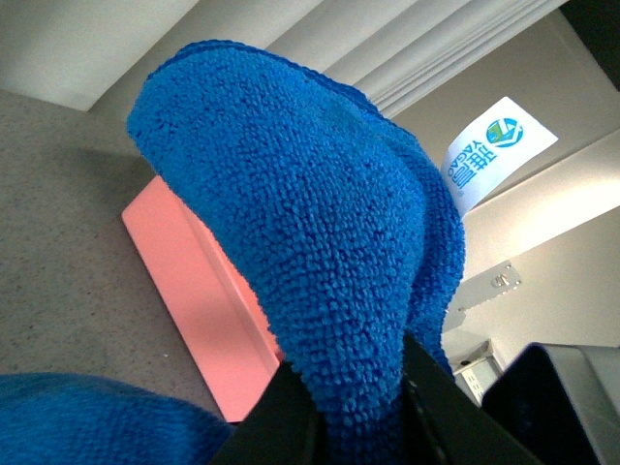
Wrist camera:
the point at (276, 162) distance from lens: 82 millimeters
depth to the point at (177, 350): 431 millimeters
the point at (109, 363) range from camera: 353 millimeters
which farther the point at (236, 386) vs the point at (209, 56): The point at (236, 386)
